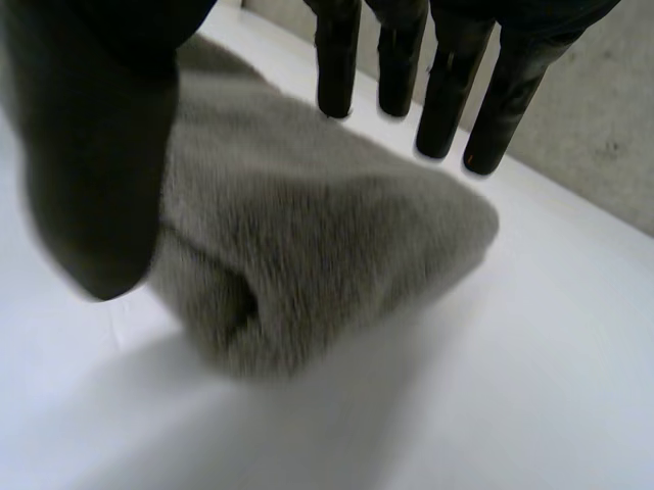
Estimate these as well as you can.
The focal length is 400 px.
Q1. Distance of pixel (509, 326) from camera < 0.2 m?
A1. no

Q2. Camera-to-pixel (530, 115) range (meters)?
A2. 0.588 m

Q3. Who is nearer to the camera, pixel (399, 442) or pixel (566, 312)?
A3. pixel (399, 442)

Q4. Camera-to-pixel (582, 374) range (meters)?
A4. 0.323 m

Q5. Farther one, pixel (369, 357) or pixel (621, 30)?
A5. pixel (621, 30)

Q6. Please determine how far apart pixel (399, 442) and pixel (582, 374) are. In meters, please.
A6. 0.185 m

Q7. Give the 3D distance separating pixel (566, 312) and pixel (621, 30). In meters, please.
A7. 0.389 m

